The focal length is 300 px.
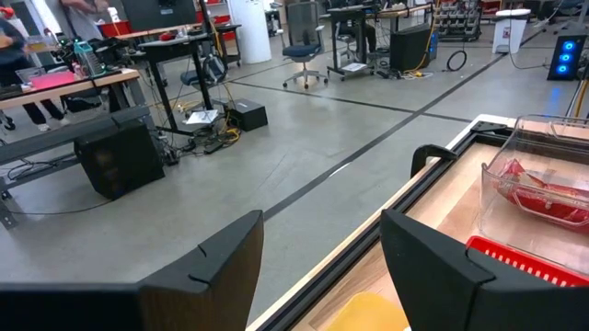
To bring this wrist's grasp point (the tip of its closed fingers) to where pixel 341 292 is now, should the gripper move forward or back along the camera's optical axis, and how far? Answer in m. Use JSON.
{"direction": "forward", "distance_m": 0.260}

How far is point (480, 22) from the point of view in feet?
18.652

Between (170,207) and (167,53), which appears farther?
(167,53)

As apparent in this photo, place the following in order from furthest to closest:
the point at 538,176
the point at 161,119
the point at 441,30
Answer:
the point at 441,30
the point at 161,119
the point at 538,176

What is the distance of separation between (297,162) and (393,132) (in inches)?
37.29

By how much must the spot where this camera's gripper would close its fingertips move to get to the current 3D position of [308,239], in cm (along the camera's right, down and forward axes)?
(5.4, 37.4, 153.8)

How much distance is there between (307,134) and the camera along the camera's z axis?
287.1cm

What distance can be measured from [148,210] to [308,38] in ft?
9.641

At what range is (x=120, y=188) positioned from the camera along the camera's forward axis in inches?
89.12

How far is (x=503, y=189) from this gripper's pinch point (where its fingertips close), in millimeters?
372

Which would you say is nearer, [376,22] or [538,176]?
[538,176]

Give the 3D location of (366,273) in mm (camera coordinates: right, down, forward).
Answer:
(91, 138, 390)

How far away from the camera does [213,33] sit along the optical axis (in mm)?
2863

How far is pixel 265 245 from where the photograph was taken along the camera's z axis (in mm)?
1653

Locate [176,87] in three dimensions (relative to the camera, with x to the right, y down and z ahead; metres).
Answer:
(-1.691, -1.129, 4.151)

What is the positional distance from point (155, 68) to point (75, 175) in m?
1.211

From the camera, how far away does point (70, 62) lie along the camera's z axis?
7.334ft

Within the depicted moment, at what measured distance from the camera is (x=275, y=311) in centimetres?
34.3

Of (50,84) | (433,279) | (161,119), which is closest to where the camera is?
(433,279)

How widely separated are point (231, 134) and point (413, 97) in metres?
2.124

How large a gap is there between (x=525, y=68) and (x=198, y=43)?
408.8 centimetres

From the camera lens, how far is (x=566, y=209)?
0.361 metres

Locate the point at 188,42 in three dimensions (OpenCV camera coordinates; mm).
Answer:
(-1007, -1164, 2739)

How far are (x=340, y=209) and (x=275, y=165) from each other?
2.612ft

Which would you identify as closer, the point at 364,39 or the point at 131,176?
the point at 131,176

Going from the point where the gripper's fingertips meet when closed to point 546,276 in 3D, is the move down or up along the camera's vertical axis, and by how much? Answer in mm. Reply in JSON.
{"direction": "down", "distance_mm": 93}

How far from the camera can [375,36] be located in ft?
15.386
